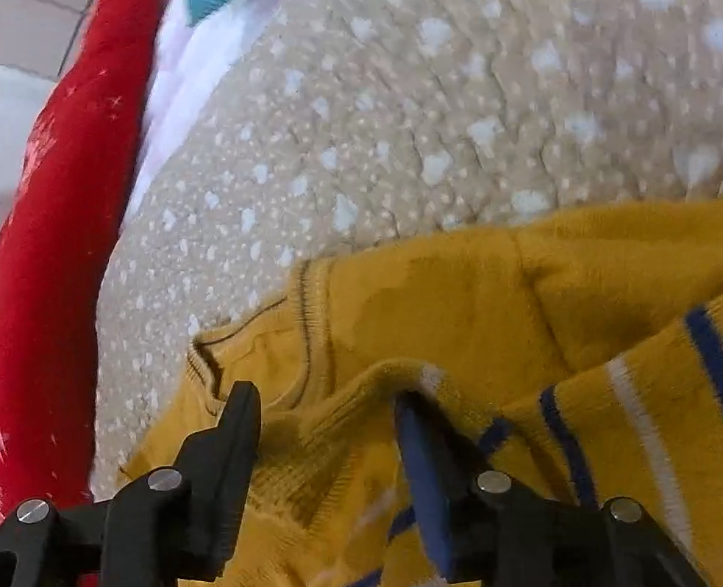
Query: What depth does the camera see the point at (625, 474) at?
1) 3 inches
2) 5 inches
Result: 1
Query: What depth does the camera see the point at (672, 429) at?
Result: 3 inches
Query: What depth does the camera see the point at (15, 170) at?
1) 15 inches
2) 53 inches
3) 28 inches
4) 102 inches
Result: 2
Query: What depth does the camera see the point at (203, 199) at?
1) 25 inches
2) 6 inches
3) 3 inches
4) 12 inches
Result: 4
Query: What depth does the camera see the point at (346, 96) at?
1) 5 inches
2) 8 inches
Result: 2
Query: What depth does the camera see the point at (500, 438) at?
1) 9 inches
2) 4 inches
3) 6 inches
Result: 2
